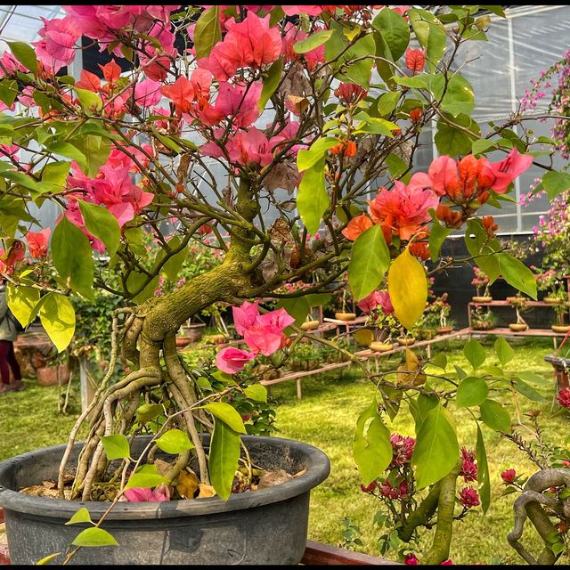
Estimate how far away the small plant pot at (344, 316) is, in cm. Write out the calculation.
Opposite edges: (334, 316), (356, 317)
Actual size: about 20.5 cm
Size in pixels = sqrt((356 - 334)^2 + (317 - 316)^2) = 22 px
Focal length: about 710 px
Depth = focal length * actual size / size in pixels = 710 * 20.5 / 22 = 661.6 cm
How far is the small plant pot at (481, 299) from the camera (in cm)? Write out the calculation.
Opposite edges: (471, 299), (492, 299)
Actual size: about 21.9 cm
Size in pixels = 492 - 471 = 21 px
Depth = focal length * actual size / size in pixels = 710 * 21.9 / 21 = 740.4 cm
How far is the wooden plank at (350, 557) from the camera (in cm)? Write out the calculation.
Opposite edges: (300, 562), (397, 563)
Actual size: about 12.5 cm
Size in pixels = sqrt((397 - 300)^2 + (563 - 562)^2) = 97 px
Depth = focal length * actual size / size in pixels = 710 * 12.5 / 97 = 91.5 cm
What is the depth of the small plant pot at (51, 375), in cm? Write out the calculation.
Opposite edges: (36, 377), (70, 372)
Actual size: about 29.0 cm
Size in pixels = sqrt((70 - 36)^2 + (377 - 372)^2) = 34 px
Depth = focal length * actual size / size in pixels = 710 * 29.0 / 34 = 605.6 cm
